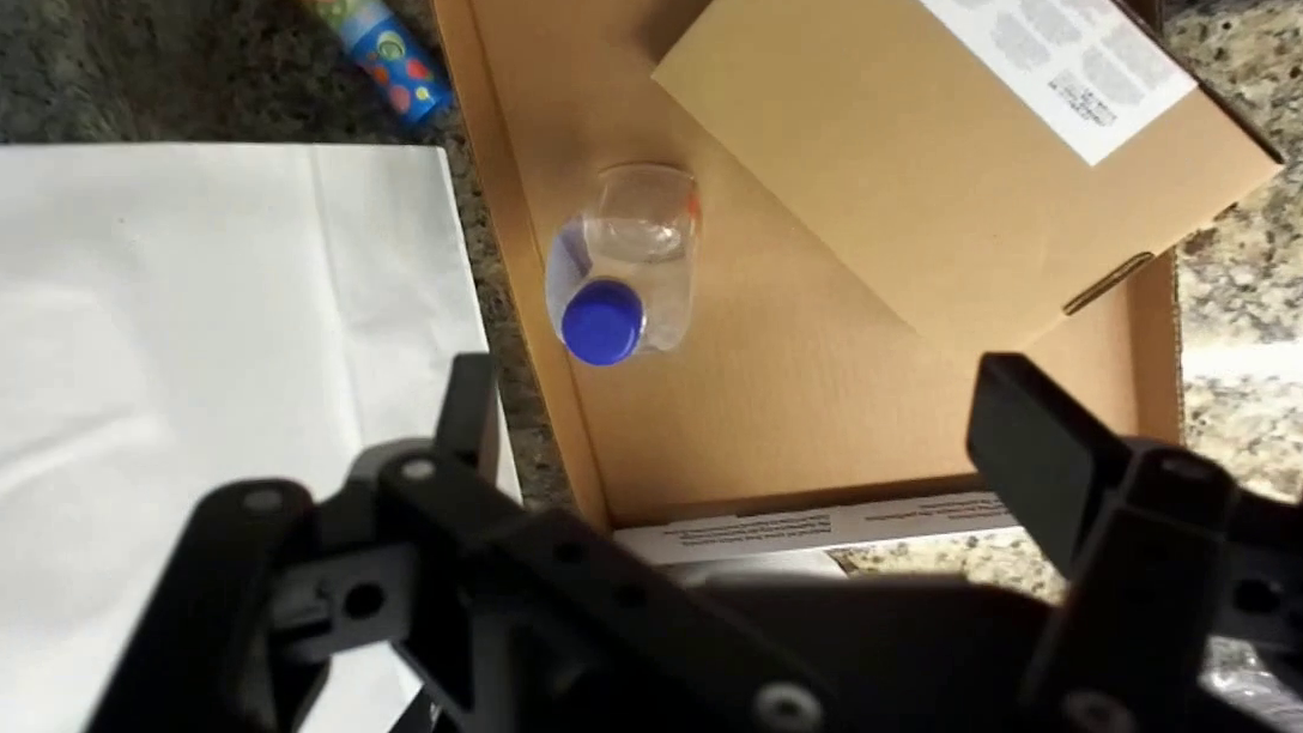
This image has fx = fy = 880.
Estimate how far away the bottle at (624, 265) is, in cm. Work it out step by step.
Physical span ≈ 6.4 cm
Endpoints: (547, 259), (694, 271)
Span in pixels = √((694 - 547)² + (271 - 259)²) = 147 px
Distance = focal length · physical span / span in pixels = 880 · 6.4 / 147 = 38.3 cm
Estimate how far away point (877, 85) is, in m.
0.41
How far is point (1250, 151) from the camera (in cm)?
37.4
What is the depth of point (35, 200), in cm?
21.4
